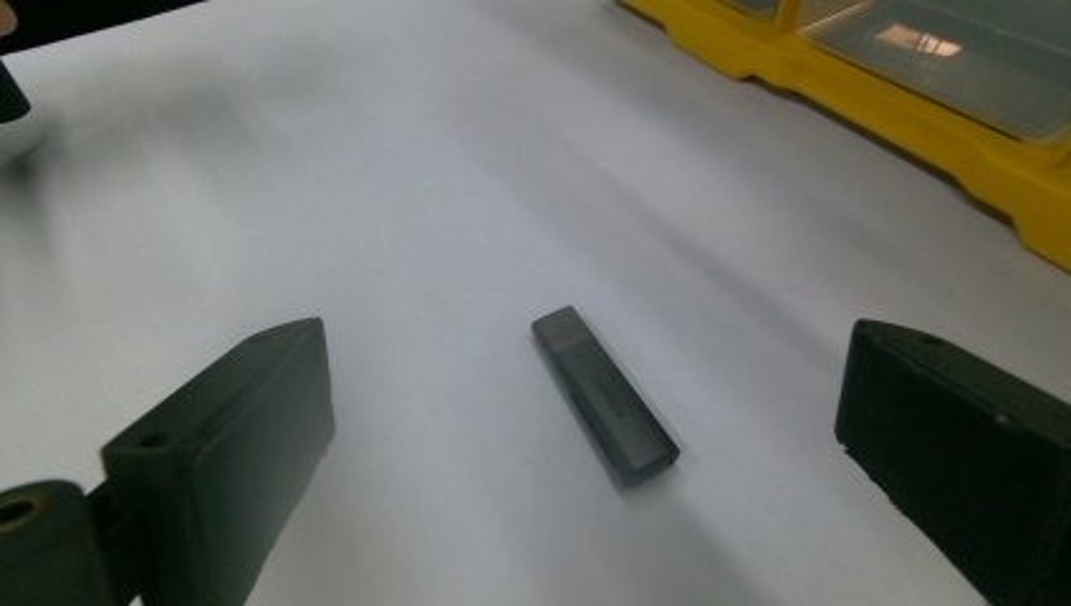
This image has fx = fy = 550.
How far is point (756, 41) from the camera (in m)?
0.252
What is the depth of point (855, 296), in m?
0.185
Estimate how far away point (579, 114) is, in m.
0.267
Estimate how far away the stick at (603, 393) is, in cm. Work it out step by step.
Real span ≈ 6.1 cm
Endpoints: (555, 312), (654, 476)
Apparent span = √((654 − 555)² + (476 − 312)²) = 192 px
Depth = focal length × real span ÷ apparent span = 550 × 6.1 ÷ 192 = 17.5 cm
